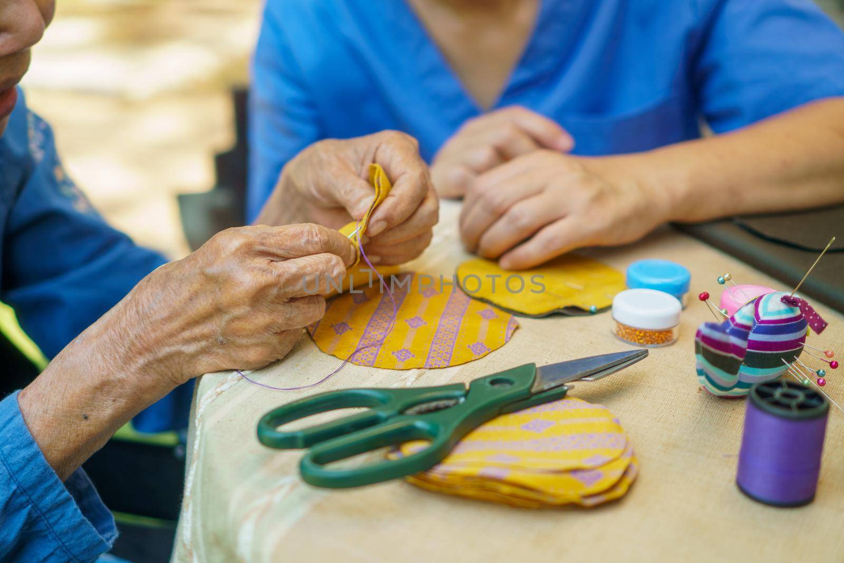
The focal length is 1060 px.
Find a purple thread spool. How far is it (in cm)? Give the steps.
Position in the image: (782, 444)
Edges: (775, 505), (790, 381)
Size in the image = √((790 − 775)² + (505 − 381)²) = 125 px
True size ≈ 5.0 cm
Depth = focal length × true size / size in the image = 1060 × 5.0 / 125 = 42.4 cm
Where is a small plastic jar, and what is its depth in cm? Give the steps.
Position in the image: (646, 317)
Edges: (613, 309), (679, 324)
Size in the image = √((679 − 613)² + (324 − 309)²) = 68 px
True size ≈ 3.5 cm
Depth = focal length × true size / size in the image = 1060 × 3.5 / 68 = 54.6 cm
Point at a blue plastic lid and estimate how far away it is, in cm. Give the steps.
Position in the image: (658, 276)
Edges: (627, 272), (690, 280)
Size in the image = √((690 − 627)² + (280 − 272)²) = 64 px
True size ≈ 3.6 cm
Depth = focal length × true size / size in the image = 1060 × 3.6 / 64 = 59.6 cm
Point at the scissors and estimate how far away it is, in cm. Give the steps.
Position in the image: (420, 417)
Edges: (264, 444), (645, 353)
Size in the image = √((645 − 264)² + (444 − 353)²) = 392 px
True size ≈ 17.2 cm
Depth = focal length × true size / size in the image = 1060 × 17.2 / 392 = 46.5 cm
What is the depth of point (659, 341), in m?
0.557
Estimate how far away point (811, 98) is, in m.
0.762
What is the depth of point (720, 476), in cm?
45.9
